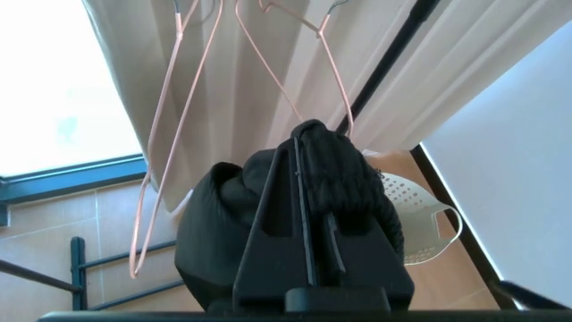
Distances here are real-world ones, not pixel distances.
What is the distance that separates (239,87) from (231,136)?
25.2cm

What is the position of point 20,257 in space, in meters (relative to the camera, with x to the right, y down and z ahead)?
(-0.968, 0.352, 1.067)

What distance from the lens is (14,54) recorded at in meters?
0.746

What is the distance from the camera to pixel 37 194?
115.3 centimetres

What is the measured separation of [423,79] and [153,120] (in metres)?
0.896

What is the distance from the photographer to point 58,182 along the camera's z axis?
1187mm

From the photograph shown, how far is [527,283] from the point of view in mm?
1206

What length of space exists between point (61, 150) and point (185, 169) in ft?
1.668

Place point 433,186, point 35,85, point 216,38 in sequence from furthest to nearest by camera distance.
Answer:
point 433,186 > point 35,85 > point 216,38

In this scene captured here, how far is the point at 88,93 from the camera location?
935mm

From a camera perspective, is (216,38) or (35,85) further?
(35,85)

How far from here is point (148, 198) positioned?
4.171 ft

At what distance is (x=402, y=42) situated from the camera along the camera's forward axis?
410mm

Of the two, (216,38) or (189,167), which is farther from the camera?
(189,167)

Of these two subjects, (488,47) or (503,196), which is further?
(503,196)

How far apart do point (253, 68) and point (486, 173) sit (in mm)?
1157

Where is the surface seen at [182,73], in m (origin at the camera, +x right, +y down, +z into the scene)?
(-0.242, -0.213, 0.702)

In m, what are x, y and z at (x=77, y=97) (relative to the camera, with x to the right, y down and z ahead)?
(-0.665, -0.210, 0.935)

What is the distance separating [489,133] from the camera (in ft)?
4.097

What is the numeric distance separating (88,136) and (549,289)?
188.7 centimetres

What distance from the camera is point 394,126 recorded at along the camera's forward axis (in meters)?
1.331

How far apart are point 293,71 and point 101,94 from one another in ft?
2.164

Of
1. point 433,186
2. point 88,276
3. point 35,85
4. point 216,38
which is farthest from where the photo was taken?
point 433,186
